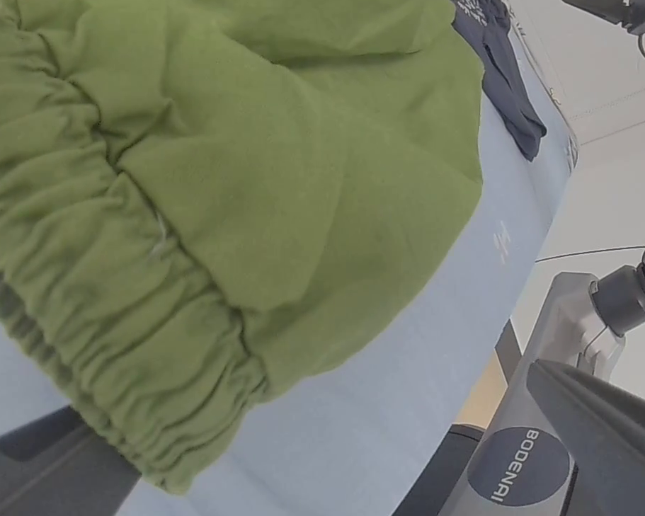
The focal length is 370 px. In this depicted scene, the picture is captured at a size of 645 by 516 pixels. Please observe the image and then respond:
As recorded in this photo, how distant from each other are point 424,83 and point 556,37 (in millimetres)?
747

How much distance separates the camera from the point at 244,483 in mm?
136

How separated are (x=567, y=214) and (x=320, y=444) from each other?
98.8cm

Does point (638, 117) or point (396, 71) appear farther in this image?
point (638, 117)

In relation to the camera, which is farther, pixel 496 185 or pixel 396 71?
pixel 496 185

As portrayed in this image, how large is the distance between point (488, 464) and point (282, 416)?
191 millimetres

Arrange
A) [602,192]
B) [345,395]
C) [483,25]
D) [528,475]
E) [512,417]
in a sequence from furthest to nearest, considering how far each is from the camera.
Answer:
[602,192], [483,25], [512,417], [528,475], [345,395]

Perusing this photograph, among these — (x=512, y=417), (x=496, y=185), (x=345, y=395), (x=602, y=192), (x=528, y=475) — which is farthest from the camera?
(x=602, y=192)

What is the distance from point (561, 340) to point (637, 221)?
2.099 ft

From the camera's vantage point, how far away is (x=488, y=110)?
40.6 centimetres

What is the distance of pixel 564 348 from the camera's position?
1.256ft

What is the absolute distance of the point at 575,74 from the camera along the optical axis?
701 millimetres

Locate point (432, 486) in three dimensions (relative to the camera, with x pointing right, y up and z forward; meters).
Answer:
(0.083, -0.188, 0.269)

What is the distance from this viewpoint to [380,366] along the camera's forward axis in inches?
7.78

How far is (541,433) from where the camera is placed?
0.255 meters

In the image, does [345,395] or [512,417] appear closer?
[345,395]

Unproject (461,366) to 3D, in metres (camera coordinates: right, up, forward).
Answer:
(0.097, -0.079, 0.249)

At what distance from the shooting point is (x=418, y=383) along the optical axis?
0.706 feet

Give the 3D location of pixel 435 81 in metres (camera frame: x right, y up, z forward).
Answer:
(0.102, 0.158, 0.297)

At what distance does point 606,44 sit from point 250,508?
40.90 inches

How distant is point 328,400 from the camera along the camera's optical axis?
17.1 centimetres

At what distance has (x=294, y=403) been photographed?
0.523 feet
